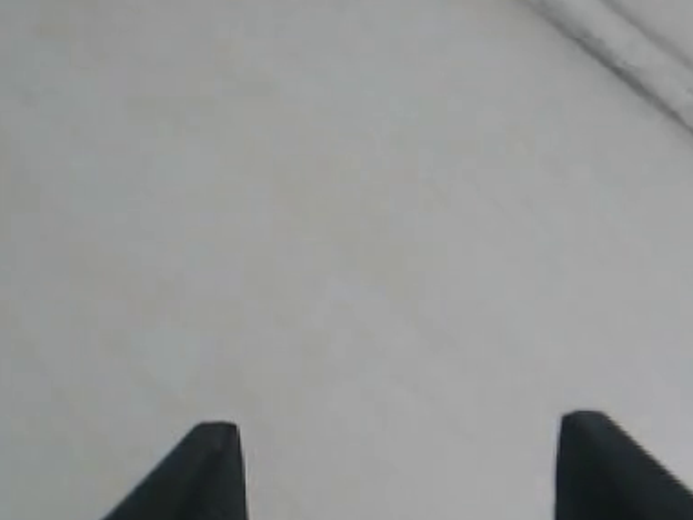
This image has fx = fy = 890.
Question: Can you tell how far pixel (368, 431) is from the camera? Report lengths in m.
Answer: approx. 0.278 meters

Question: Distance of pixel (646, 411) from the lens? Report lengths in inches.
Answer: approx. 10.9 inches

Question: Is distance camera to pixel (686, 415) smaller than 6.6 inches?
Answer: no

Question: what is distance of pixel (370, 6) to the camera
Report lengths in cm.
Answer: approx. 25.5 centimeters

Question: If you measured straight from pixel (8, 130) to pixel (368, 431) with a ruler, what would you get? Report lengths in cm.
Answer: approx. 13.8 centimeters

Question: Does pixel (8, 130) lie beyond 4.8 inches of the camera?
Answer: yes

